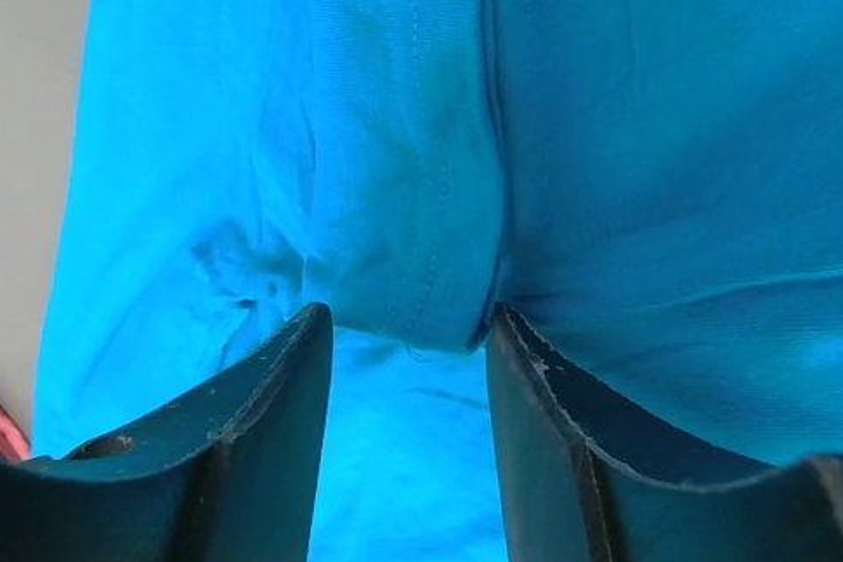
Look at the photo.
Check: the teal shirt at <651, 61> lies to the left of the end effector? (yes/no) No.
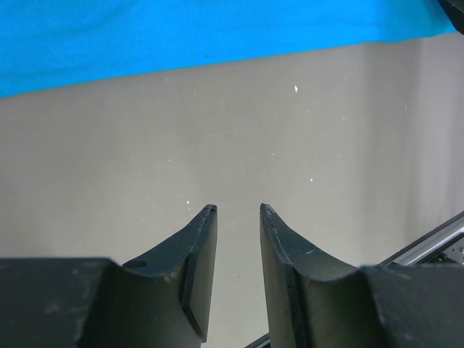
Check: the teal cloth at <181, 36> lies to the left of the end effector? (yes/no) Yes.
